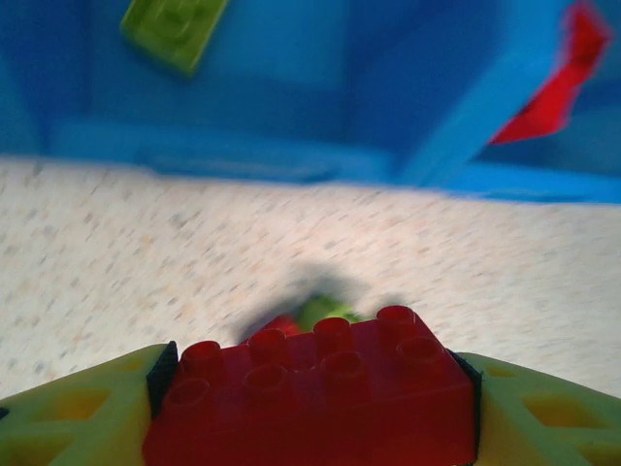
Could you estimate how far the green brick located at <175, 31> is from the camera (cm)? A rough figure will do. 16 cm.
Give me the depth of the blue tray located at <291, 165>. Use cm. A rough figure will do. 15 cm.
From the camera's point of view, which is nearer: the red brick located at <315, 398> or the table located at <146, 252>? The red brick.
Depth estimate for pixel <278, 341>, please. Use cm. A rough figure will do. 9 cm.
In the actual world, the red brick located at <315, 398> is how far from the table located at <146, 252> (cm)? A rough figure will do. 14 cm.
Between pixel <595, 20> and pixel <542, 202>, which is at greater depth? Pixel <542, 202>.
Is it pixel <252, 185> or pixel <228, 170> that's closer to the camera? Pixel <228, 170>.
